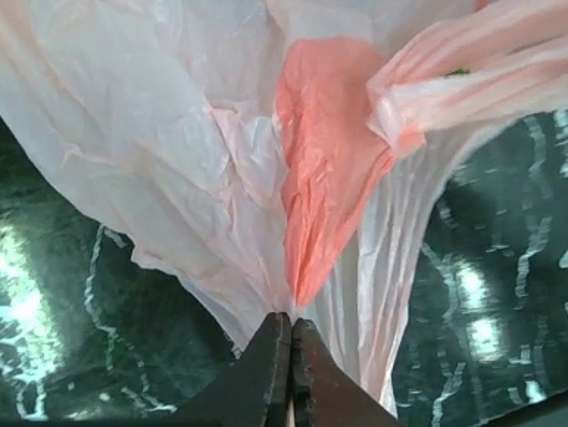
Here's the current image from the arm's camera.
I need to know: is the point at x=517, y=411 over 20 in from the camera? Yes or no?
No

Along the optical axis, what's the offset from the point at x=374, y=426 to the point at x=564, y=298? Use inches. Round it.
9

Find how much deeper the point at x=492, y=413 is than the point at x=37, y=252 in this image. Use inches. Round it.
2

Please estimate how far the point at x=564, y=298 lies from the point at x=345, y=161. Use inches. Round it.
9

Find the depth of the point at x=345, y=161. Use inches. Round it.
5

What's the camera's distance to the point at x=227, y=418? Use inches. Round it.
3

Between the point at x=37, y=252 and the point at x=517, y=411, how far is it? Use inches. Round it.
10

